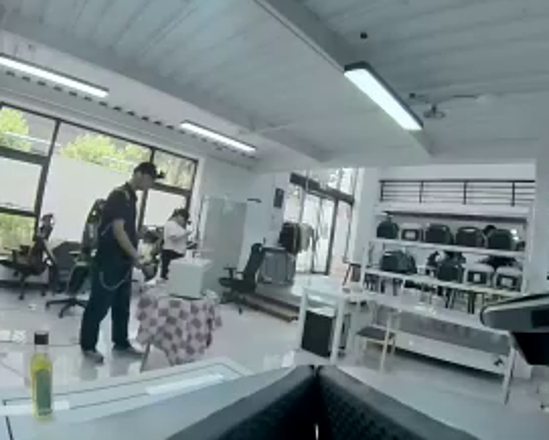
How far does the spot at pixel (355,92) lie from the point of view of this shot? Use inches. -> I'd say 125.2in.
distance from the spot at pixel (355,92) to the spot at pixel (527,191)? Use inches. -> Close to 217.1in.
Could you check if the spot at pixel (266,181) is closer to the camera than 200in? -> nope
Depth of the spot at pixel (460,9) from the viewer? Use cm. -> Roughly 163.8cm.
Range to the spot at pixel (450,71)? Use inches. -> Around 94.1in.
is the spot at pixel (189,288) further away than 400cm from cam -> nope
